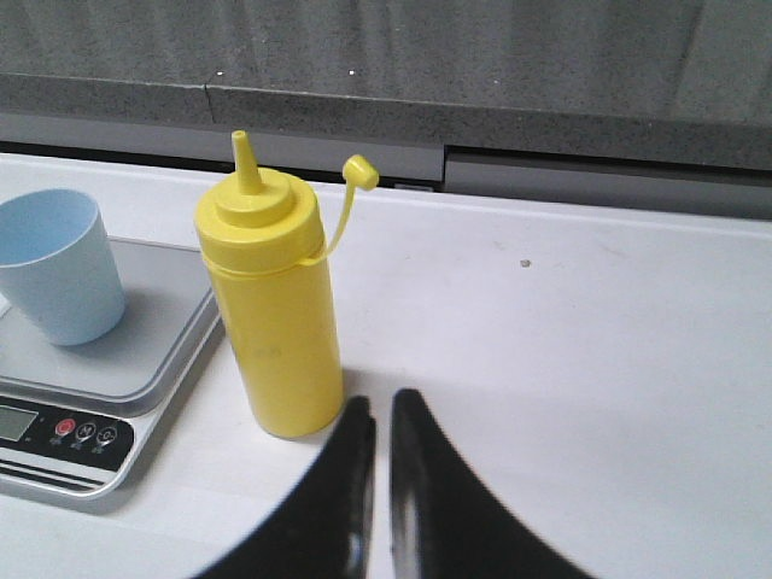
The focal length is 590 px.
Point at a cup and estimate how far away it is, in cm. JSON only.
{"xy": [60, 278], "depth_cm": 34.9}
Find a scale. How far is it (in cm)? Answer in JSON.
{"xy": [81, 407], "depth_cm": 37.7}
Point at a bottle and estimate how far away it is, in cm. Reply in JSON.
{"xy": [258, 222], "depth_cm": 27.8}
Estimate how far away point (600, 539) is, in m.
0.328
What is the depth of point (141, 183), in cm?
60.4
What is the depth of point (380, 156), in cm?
57.4
